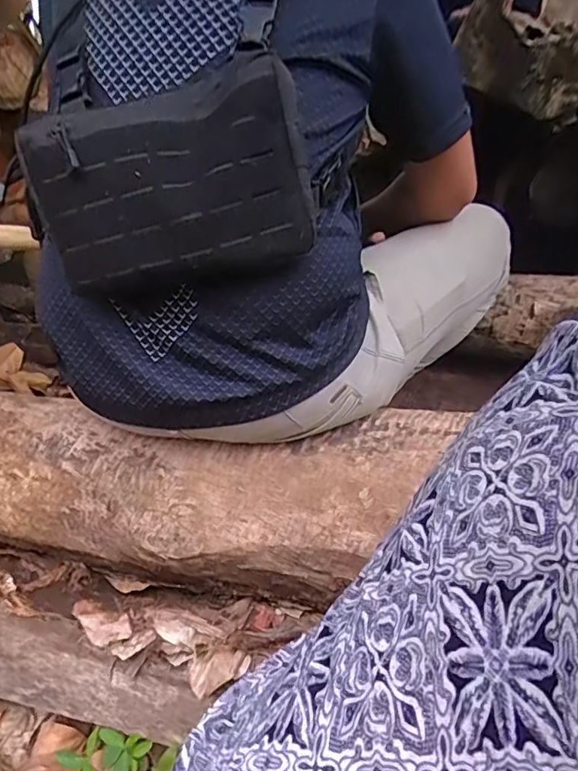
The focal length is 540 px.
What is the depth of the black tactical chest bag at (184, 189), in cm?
47.7
